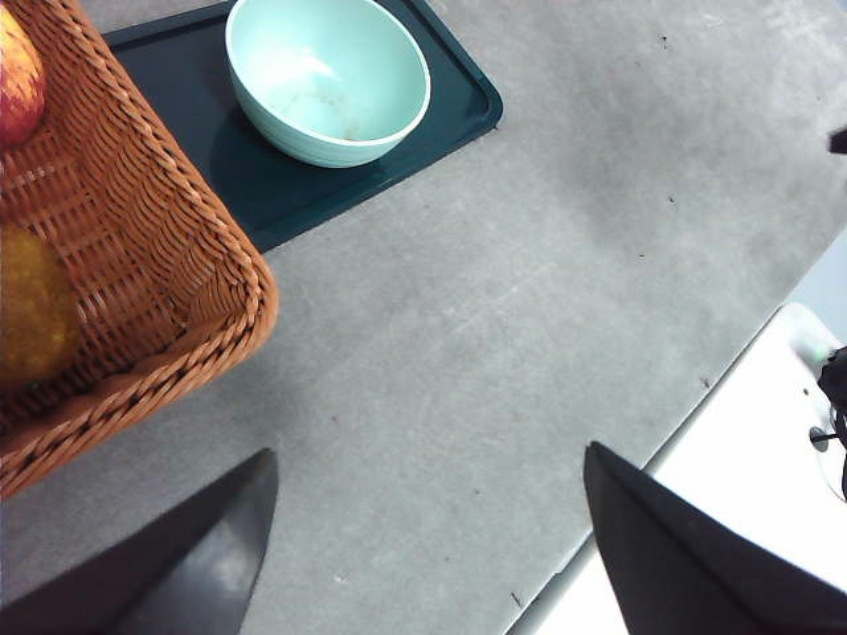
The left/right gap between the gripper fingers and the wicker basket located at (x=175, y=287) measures 0.13 m to the left.
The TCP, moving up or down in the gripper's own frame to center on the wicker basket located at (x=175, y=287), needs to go 0.02 m down.
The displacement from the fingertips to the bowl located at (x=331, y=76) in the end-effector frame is 0.07 m to the left, 0.08 m up and 0.34 m forward.
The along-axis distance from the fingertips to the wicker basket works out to 0.19 m.
